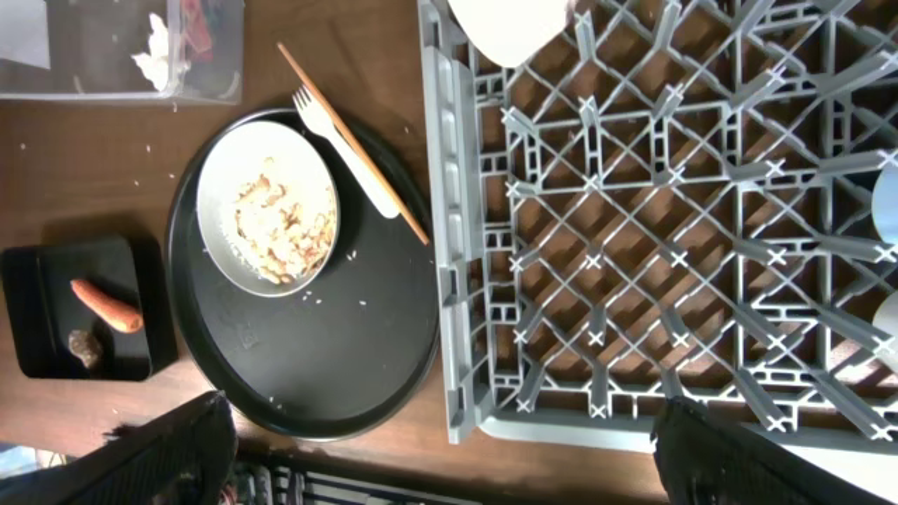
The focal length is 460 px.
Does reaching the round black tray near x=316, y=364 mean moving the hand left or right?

Should be left.

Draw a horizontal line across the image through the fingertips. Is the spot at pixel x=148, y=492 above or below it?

The spot at pixel x=148, y=492 appears below the fingertips in the image.

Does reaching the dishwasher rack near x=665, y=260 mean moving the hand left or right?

Should be right.

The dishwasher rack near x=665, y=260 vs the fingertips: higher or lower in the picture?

In the picture, the dishwasher rack near x=665, y=260 appears higher than the fingertips.

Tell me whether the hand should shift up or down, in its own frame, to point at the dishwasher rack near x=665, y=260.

To aim directly at the dishwasher rack near x=665, y=260, the end effector must shift, in its own frame, down.

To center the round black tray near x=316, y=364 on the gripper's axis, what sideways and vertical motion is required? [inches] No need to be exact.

The gripper should go 6 inches left and 10 inches down.

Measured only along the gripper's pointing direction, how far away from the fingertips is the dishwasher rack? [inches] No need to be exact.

10 inches more.

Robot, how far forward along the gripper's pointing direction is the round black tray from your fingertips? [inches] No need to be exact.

13 inches from the fingertips.

